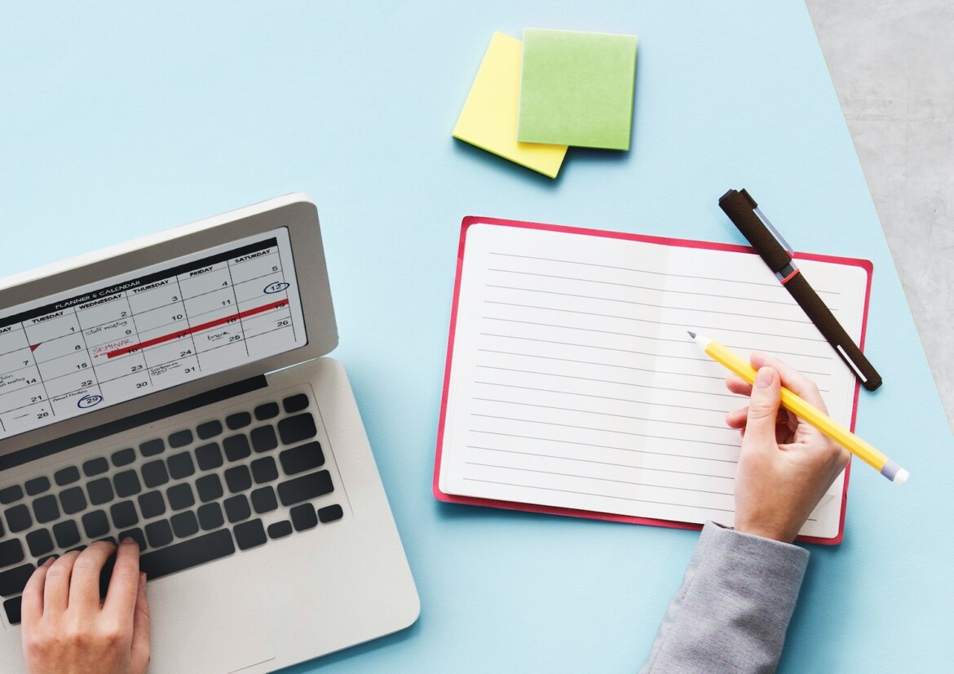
Q1. the depth at the yellow pencil at column 807, row 413 in cm? Return JSON.
A1. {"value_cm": 79}

Q2. Give your best guess for how wide the yellow pencil at column 807, row 413 is. In cm, please. Return JSON.
A2. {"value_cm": 1}

Q3. The green sticky note at column 577, row 89 width in cm? Return JSON.
A3. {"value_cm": 8}

Q4. How long is the red notebook cover at column 638, row 239, measured along its longest visible side in cm? Return JSON.
A4. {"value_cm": 27}

Q5. Sanity check: how long is the yellow pencil at column 807, row 413 really in cm? Return JSON.
A5. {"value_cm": 16}

